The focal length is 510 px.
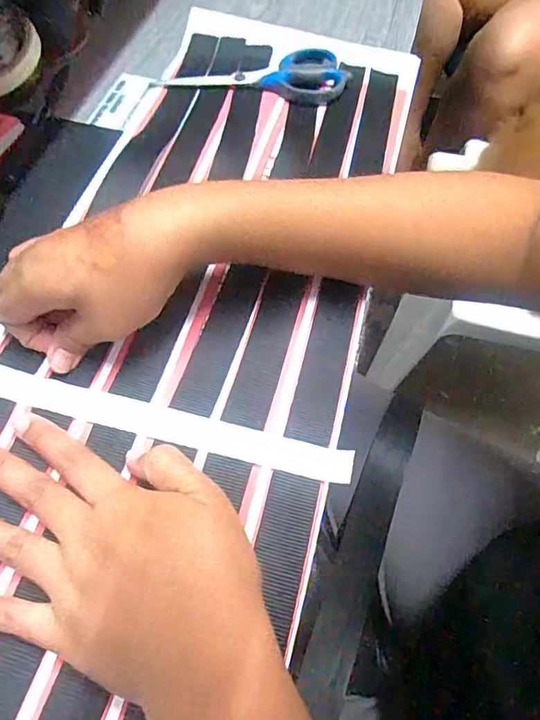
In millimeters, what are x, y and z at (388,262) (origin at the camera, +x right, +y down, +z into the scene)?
(69, -57, 296)

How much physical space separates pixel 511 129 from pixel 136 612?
80.7 centimetres

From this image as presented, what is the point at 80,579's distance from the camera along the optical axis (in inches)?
8.65

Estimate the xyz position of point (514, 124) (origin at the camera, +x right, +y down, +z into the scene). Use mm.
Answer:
(358, -344, 742)

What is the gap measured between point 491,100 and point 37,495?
0.916 meters

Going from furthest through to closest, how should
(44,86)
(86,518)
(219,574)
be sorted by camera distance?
1. (44,86)
2. (86,518)
3. (219,574)

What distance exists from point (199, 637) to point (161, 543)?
0.041m

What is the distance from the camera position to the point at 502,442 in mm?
1028

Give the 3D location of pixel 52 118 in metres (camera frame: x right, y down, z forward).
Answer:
(-0.175, -0.195, 0.409)

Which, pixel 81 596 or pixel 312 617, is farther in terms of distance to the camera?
pixel 312 617

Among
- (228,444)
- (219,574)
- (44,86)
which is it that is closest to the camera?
(219,574)

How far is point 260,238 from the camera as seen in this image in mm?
271

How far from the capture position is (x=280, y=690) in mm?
192

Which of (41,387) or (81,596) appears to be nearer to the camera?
(81,596)

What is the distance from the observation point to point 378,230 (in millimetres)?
284

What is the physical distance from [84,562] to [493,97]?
0.929m

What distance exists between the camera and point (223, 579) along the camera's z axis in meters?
0.207

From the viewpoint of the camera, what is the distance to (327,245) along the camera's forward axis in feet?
0.941

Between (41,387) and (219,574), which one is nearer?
(219,574)

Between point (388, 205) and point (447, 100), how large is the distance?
2.847 ft

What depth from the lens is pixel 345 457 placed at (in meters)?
0.269

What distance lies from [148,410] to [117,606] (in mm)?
106

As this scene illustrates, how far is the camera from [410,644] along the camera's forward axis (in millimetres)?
395
